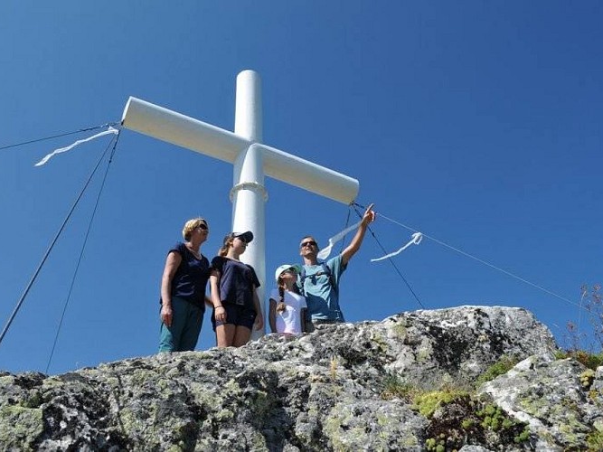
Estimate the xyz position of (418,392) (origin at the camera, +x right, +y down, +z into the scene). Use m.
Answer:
(0.82, 1.17, 4.24)

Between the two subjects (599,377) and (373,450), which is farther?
(599,377)

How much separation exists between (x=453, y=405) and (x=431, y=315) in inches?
74.6

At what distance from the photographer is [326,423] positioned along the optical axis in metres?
3.67

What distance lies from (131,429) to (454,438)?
6.03 feet

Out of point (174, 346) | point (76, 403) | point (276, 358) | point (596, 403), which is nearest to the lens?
point (76, 403)

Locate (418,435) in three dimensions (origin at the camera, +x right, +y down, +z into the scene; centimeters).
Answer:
(68, 122, 353)

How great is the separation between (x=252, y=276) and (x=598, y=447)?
385 cm

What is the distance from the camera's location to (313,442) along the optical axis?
354 centimetres

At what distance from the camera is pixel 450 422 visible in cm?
363

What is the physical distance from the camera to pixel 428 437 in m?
3.53

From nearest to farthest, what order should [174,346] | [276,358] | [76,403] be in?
[76,403]
[276,358]
[174,346]

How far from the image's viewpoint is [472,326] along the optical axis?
549 centimetres

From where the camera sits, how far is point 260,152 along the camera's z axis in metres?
9.03

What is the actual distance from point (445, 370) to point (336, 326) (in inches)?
39.7

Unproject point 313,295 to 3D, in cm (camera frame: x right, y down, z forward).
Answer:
(14, 82, 717)

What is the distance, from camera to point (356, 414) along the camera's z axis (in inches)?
145

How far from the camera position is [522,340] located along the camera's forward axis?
545 cm

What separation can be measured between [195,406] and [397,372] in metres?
2.00

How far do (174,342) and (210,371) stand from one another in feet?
6.69

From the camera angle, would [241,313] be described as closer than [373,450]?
No

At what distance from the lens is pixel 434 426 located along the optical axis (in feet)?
11.9

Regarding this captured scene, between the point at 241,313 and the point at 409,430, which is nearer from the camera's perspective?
the point at 409,430
